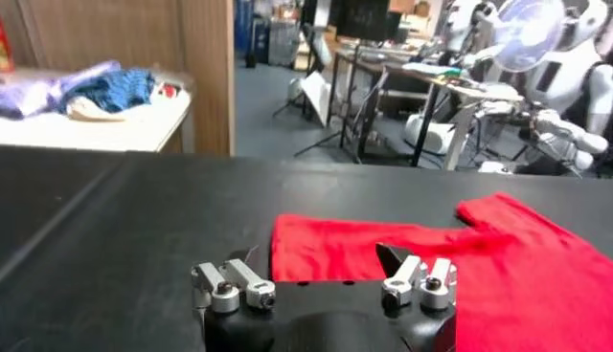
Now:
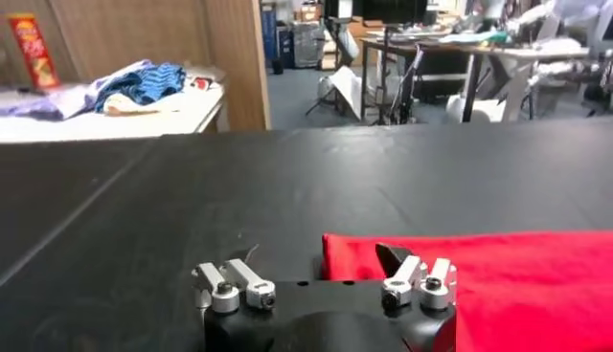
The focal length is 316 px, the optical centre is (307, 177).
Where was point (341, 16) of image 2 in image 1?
[317, 24]
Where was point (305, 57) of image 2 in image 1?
[279, 55]
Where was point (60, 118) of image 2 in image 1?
[19, 116]
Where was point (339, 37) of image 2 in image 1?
[313, 44]
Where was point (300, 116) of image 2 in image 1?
[267, 115]
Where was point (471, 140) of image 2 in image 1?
[402, 186]
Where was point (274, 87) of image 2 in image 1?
[244, 83]
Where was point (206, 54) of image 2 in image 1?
[177, 54]
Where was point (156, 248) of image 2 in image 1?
[119, 275]
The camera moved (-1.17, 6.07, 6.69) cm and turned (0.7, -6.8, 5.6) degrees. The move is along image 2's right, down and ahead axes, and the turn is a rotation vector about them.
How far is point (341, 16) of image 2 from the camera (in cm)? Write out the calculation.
In image 1: (317, 24)
Lens distortion: small
With the camera's turn undone = (317, 24) rotated by (-0.7, 6.8, -5.6) degrees = (340, 25)
Parallax in y = 25 - 16 = 9 px, too small to triangulate
Depth ~ 272.0 cm
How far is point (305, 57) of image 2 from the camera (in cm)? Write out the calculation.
In image 1: (279, 55)
Lens distortion: small
With the camera's turn undone = (279, 55) rotated by (-0.7, 6.8, -5.6) degrees = (305, 62)
Parallax in y = 62 - 57 = 5 px, too small to triangulate
Depth ~ 604.2 cm
